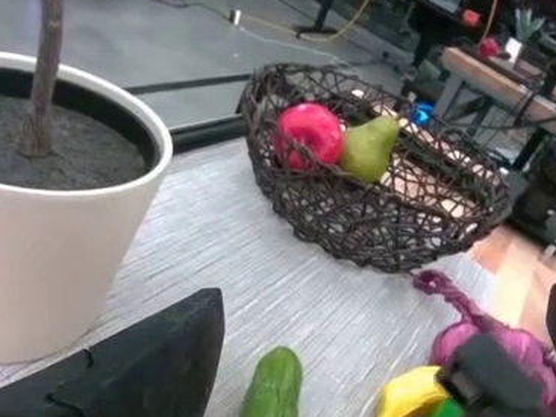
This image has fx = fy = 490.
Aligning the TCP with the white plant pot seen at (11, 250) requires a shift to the left.
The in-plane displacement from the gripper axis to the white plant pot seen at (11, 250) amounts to 16 centimeters to the left and 3 centimeters down.
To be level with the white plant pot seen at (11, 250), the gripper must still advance 11 centimeters.
